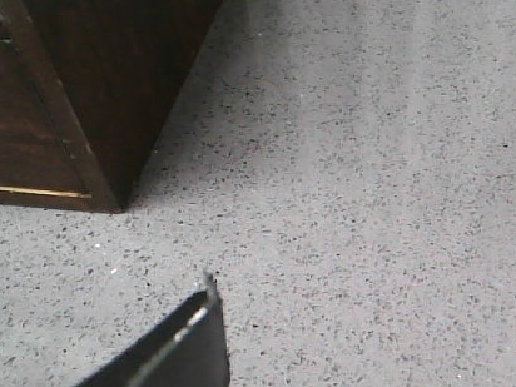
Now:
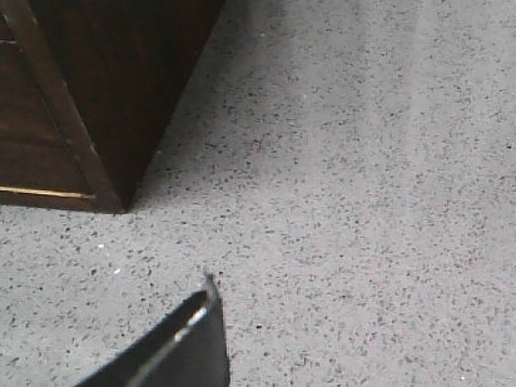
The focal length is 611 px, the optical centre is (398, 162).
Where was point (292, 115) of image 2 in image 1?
[289, 115]
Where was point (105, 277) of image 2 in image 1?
[102, 276]
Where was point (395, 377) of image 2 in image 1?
[391, 376]
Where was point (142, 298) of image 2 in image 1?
[138, 298]
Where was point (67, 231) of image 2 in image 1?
[63, 230]
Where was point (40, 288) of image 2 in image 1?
[37, 288]
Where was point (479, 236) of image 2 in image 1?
[475, 234]
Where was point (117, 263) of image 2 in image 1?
[113, 263]
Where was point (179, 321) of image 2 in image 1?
on the gripper
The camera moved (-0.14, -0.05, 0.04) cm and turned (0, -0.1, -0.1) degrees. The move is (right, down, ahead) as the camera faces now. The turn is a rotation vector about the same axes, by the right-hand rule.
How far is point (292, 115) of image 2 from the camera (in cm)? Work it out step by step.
Same point in image 1: (289, 115)
Lens distortion: small
Without the rotation = (289, 115) rotated by (0, 0.1, 0.1) degrees = (290, 115)
Parallax in x = 290 − 292 = -2 px, too small to triangulate
Depth ≈ 38.3 cm
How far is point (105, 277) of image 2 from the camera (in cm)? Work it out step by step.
Same point in image 1: (102, 276)
Lens distortion: small
Without the rotation = (102, 276) rotated by (0, 0.1, 0.1) degrees = (103, 275)
Parallax in x = 103 − 105 = -2 px, too small to triangulate
Depth ≈ 30.4 cm
